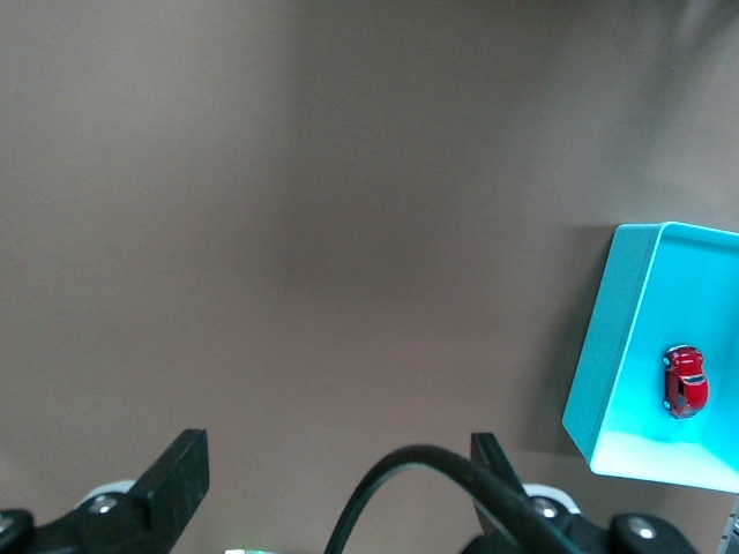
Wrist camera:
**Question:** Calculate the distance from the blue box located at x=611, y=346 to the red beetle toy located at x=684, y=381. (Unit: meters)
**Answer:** Just about 0.149 meters.

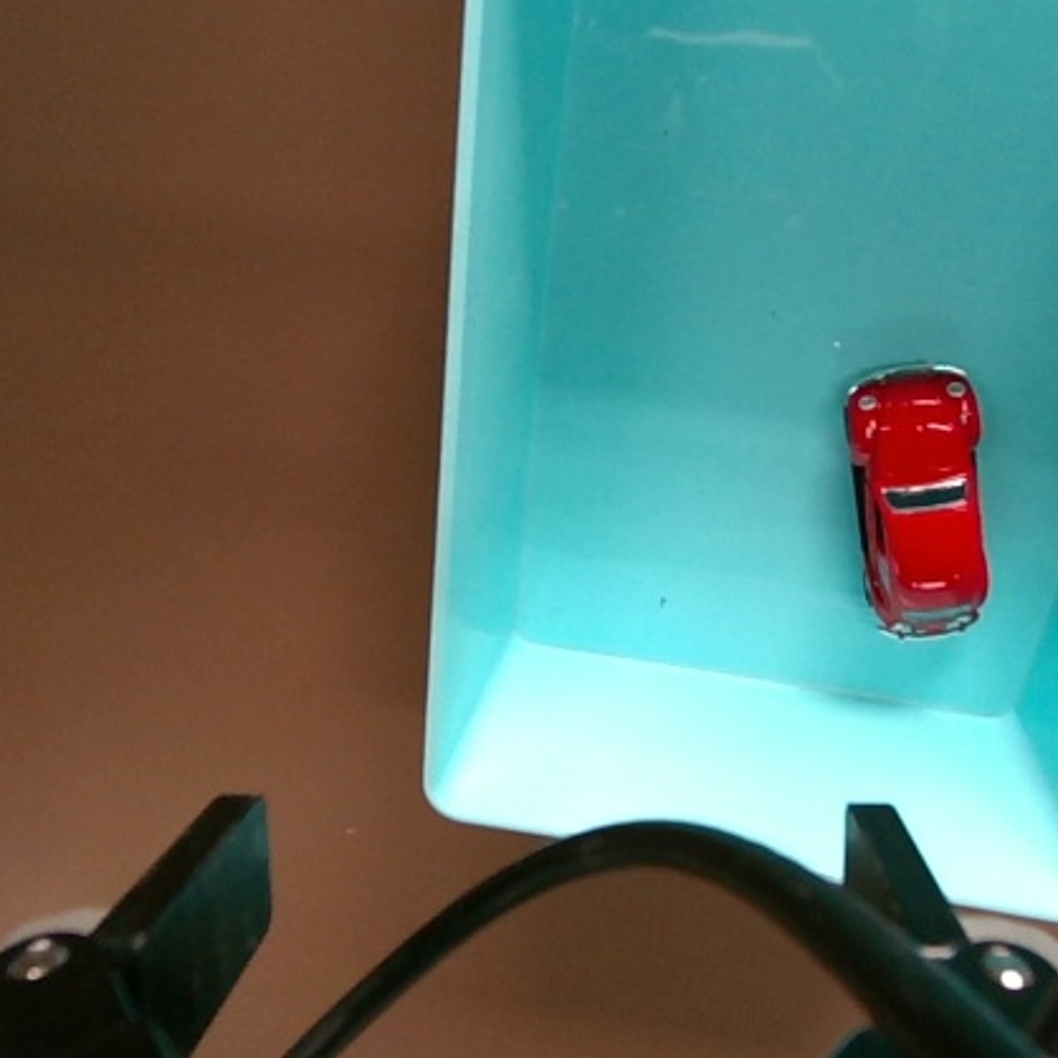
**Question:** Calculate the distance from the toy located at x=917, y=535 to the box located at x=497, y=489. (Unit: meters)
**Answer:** Just about 0.155 meters.

